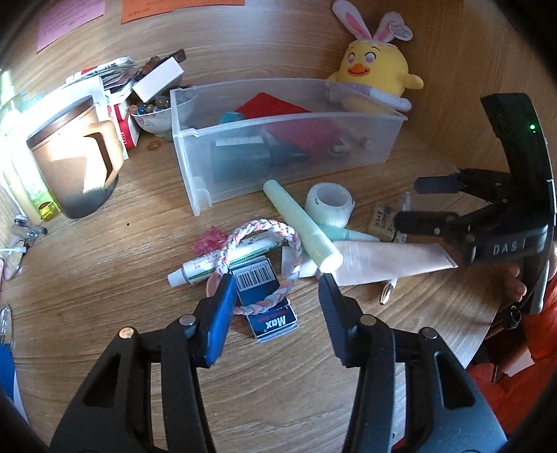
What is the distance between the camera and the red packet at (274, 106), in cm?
24.7 cm
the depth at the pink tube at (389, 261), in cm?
13.5 cm
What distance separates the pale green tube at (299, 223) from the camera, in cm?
14.0 cm
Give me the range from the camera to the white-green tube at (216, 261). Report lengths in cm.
13.1 cm
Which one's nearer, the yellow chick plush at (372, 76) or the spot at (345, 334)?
The spot at (345, 334)
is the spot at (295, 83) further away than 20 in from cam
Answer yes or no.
No
